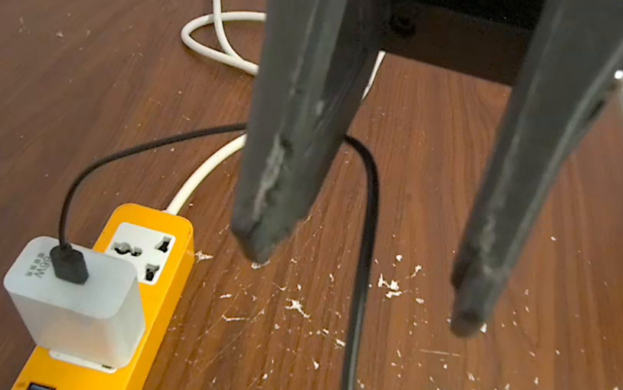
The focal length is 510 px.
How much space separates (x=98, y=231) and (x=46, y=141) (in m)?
0.089

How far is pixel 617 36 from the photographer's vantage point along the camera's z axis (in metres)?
0.070

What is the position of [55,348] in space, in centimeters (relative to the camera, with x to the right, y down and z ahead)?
(-12.3, 6.9, 25.5)

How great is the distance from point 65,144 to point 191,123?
0.092 meters

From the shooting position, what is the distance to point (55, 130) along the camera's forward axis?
393mm

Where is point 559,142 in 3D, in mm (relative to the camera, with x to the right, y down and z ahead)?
(35, -7, 71)

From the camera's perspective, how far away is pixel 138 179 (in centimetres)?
37.7

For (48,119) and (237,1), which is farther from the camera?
(237,1)

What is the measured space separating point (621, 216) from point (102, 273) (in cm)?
42.6

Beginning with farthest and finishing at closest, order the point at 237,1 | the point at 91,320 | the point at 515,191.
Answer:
the point at 237,1 → the point at 91,320 → the point at 515,191

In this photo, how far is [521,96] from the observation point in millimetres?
72

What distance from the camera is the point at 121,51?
46.4cm

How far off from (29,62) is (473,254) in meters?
0.456

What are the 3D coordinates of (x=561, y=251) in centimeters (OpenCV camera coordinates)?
(20.2, 4.3, 40.7)

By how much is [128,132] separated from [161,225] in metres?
0.116

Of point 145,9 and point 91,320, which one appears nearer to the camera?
point 91,320

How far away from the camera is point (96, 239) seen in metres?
0.341

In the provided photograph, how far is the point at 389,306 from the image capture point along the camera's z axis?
347 millimetres

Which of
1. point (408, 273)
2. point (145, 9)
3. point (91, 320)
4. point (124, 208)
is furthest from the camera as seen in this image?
point (145, 9)

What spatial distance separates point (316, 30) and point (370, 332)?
275 mm

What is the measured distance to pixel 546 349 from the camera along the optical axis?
0.348m

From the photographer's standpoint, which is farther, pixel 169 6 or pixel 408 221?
pixel 169 6

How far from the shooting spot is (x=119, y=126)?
1.331 ft
